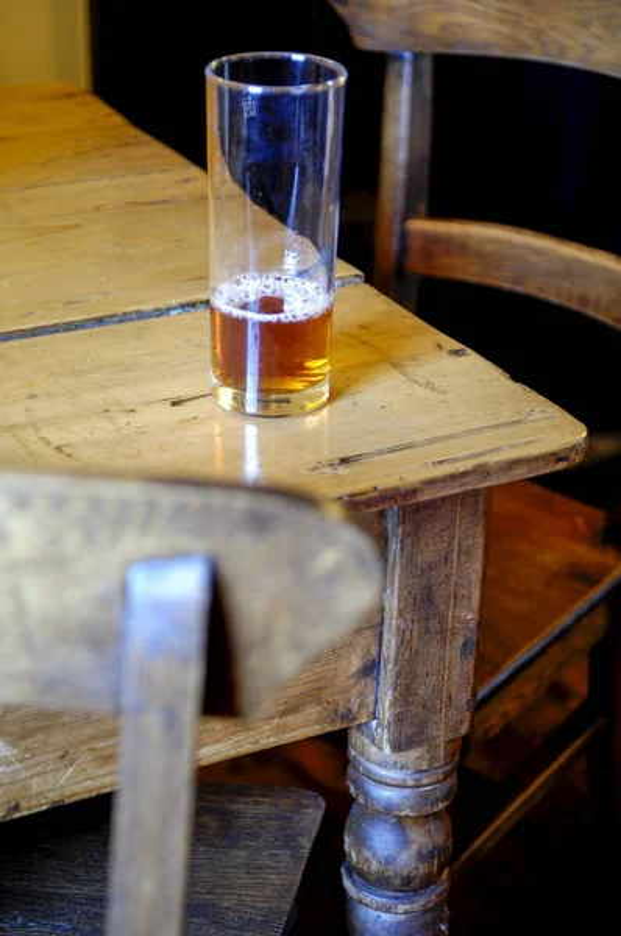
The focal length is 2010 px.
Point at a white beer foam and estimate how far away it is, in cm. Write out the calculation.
Location: (272, 286)
Edges: (212, 294), (331, 300)
Apparent span = √((331 − 212)² + (300 − 294)²) = 119 px
Physical span ≈ 5.8 cm
Distance = focal length × physical span ÷ apparent span = 2010 × 5.8 ÷ 119 = 98.0 cm
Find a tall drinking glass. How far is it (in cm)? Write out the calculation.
Location: (272, 226)
Edges: (269, 414), (275, 52)
Apparent span = √((275 − 269)² + (414 − 52)²) = 362 px
Physical span ≈ 17.5 cm
Distance = focal length × physical span ÷ apparent span = 2010 × 17.5 ÷ 362 = 97.2 cm
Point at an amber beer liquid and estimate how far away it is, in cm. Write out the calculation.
Location: (270, 342)
Edges: (269, 273), (273, 414)
Apparent span = √((273 − 269)² + (414 − 273)²) = 141 px
Physical span ≈ 6.8 cm
Distance = focal length × physical span ÷ apparent span = 2010 × 6.8 ÷ 141 = 96.9 cm
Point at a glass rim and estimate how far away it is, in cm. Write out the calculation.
Location: (276, 88)
Edges: (205, 70), (347, 74)
Apparent span = √((347 − 205)² + (74 − 70)²) = 142 px
Physical span ≈ 6.8 cm
Distance = focal length × physical span ÷ apparent span = 2010 × 6.8 ÷ 142 = 96.3 cm
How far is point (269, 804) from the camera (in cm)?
119.8
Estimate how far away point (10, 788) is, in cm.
97.6
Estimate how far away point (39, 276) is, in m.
1.152
